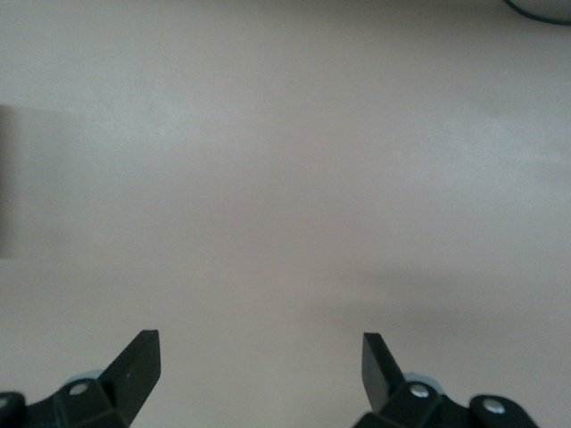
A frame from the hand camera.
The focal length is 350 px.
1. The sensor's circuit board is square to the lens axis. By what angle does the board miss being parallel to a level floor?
6 deg
